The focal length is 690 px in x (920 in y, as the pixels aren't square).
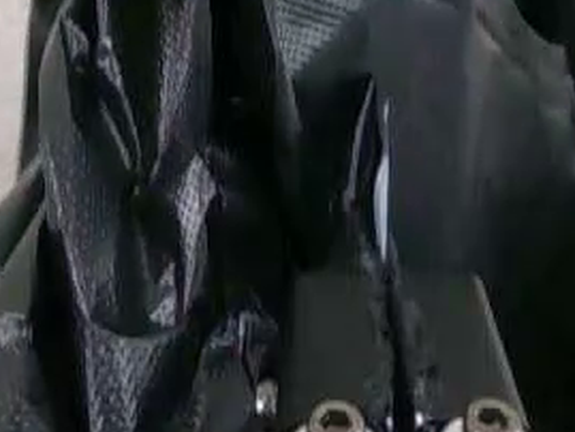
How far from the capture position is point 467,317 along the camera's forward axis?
11.2 centimetres

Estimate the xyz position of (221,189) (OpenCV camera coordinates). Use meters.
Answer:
(-0.012, -0.004, 0.132)

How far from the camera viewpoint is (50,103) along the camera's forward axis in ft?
0.415

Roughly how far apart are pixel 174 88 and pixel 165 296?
28mm

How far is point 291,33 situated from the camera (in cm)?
13.3

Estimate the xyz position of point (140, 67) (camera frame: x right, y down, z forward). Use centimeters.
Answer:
(-2.7, -2.0, 12.9)

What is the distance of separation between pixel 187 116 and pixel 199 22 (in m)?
0.013

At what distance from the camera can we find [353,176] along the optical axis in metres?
0.135

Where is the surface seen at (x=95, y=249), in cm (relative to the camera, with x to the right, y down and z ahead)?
(-3.4, 0.4, 12.3)

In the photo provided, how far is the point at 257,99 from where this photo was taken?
5.25 inches

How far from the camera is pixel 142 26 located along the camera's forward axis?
129 mm

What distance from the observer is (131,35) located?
0.424ft

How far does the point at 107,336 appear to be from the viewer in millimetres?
118

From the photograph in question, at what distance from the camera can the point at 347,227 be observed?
0.436ft
